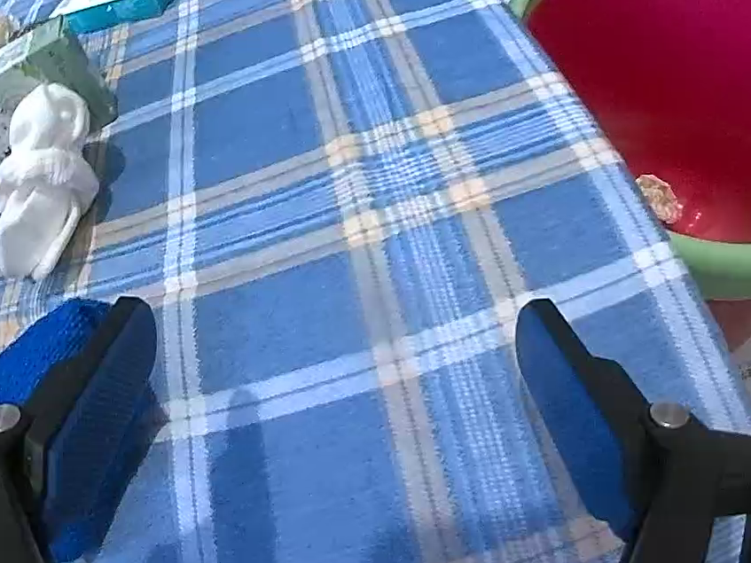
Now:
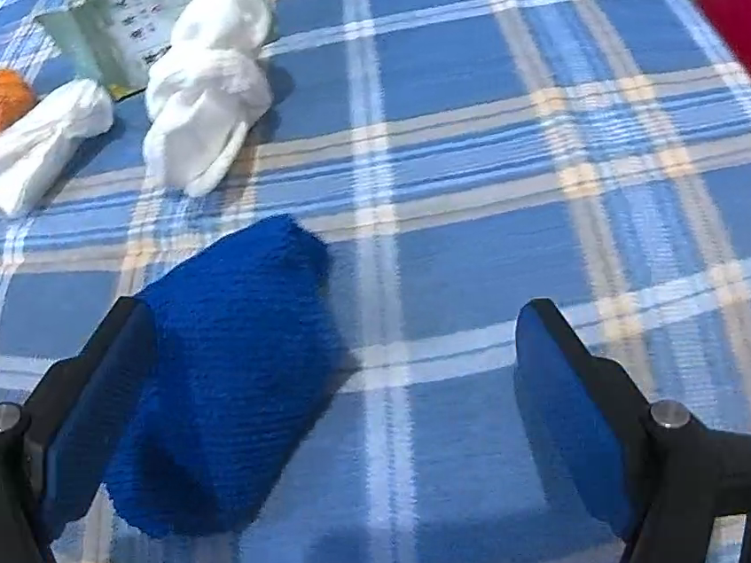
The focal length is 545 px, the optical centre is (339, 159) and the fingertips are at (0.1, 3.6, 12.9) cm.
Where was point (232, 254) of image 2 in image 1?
[40, 335]
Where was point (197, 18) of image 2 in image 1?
[27, 119]
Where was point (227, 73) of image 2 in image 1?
[48, 169]
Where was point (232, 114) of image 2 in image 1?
[63, 203]
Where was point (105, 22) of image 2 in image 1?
out of view
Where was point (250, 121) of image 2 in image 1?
[82, 205]
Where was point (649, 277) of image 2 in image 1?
[429, 318]
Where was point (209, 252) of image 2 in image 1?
[27, 333]
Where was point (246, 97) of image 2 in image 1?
[71, 185]
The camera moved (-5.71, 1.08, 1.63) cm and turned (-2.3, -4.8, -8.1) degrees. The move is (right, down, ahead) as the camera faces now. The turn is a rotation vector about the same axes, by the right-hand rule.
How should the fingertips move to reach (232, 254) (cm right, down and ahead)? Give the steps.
In image 1: (40, 335)
Lens distortion: too large to triangulate
Depth ≈ 13.3 cm
Right of the camera = (x - centre x) · depth / focal length = (232 - 339) · 13.3 / 545 = -2.6 cm
Down from the camera = (y - centre y) · depth / focal length = (254 - 159) · 13.3 / 545 = 2.3 cm
From the fingertips = (right, down, depth) - fingertips = (-2.6, 2.3, 13.3) - (0.1, 3.6, 12.9) = (-2.7, -1.3, 0.4) cm
Between the fingers? maybe
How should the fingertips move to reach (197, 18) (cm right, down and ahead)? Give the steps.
In image 1: (27, 119)
Lens distortion: too large to triangulate
Depth ≈ 18.7 cm
Right of the camera ≈ -5.1 cm
Down from the camera ≈ -5.1 cm
From the fingertips = (right, down, depth) - fingertips = (-5.1, -5.1, 18.7) - (0.1, 3.6, 12.9) = (-5.2, -8.7, 5.8) cm
Between the fingers? no
